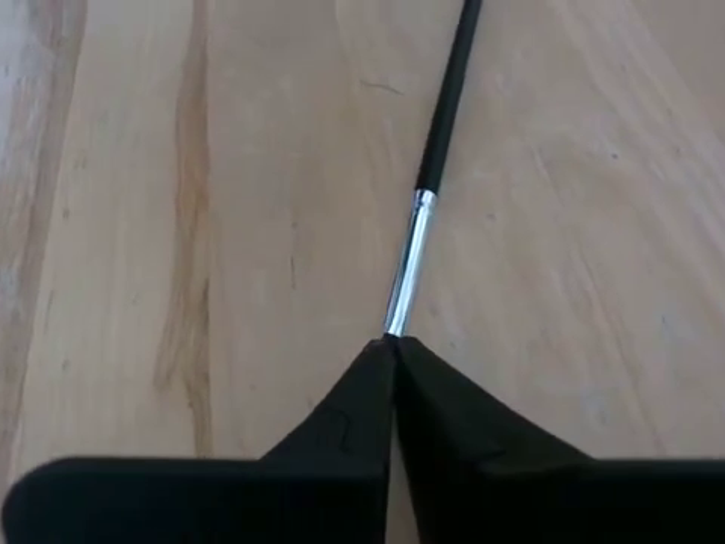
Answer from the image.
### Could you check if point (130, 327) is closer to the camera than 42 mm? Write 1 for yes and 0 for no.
0

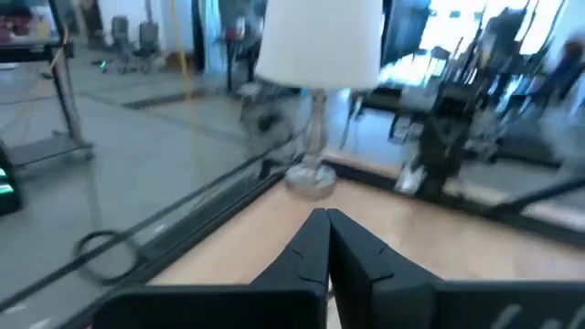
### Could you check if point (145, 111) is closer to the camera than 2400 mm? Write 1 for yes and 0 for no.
0

